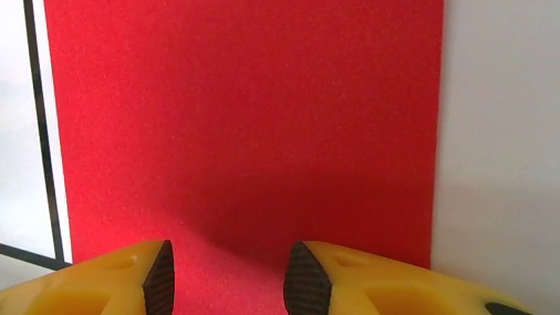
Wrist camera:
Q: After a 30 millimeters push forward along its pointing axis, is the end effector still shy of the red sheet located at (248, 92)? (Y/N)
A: N
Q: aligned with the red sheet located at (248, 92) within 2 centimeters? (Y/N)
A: N
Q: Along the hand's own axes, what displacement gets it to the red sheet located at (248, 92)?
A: right: 2 millimeters, then up: 34 millimeters, then forward: 13 millimeters
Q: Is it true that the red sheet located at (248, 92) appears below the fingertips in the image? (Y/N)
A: N
